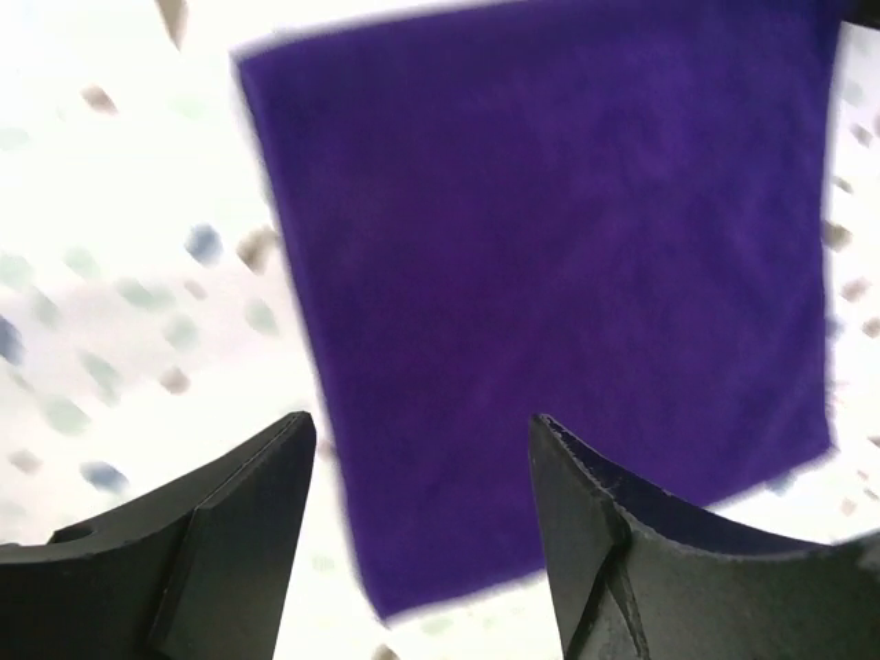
<question>In which direction and by how much should the end effector translate sideways to align with the purple towel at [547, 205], in meters? Answer in JSON. Use signs: + is right.</question>
<answer>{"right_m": 0.057}</answer>
<question>how far do I still have to push forward to be even with the purple towel
(Unit: meters) Answer in JSON.</question>
<answer>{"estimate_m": 0.138}</answer>
